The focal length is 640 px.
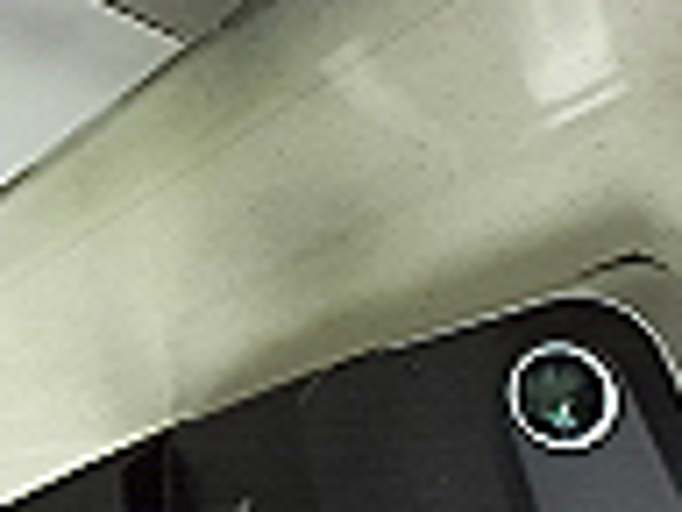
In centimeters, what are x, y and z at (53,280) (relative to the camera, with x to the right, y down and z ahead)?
(-46.6, 4.0, 105.2)

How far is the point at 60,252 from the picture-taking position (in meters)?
1.049

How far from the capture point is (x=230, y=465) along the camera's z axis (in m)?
0.519

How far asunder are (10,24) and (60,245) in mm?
401

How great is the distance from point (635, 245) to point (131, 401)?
2.286 feet

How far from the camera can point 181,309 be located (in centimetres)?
88.3

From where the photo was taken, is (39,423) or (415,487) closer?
(415,487)

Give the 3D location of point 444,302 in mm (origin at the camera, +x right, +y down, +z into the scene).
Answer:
(110, 49, 686)

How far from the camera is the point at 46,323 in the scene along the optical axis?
105.6 cm

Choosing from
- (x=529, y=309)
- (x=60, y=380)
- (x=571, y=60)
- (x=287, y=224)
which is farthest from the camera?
(x=60, y=380)

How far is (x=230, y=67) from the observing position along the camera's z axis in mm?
872

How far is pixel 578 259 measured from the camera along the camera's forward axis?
0.612 m

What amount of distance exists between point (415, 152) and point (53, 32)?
1.494 feet

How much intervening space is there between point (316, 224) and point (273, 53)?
0.237m

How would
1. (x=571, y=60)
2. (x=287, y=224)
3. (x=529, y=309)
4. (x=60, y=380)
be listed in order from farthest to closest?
(x=60, y=380) → (x=287, y=224) → (x=571, y=60) → (x=529, y=309)

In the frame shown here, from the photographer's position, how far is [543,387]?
32.5 cm

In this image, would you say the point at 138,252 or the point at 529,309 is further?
the point at 138,252

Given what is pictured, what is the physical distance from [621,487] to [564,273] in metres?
0.336

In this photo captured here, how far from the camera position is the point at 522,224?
645 millimetres

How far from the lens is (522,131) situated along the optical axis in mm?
653

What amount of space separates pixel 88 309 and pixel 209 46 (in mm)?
438

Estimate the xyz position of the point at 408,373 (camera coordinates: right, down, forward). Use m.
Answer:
(0.040, 0.070, 0.383)

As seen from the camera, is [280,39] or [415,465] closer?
[415,465]
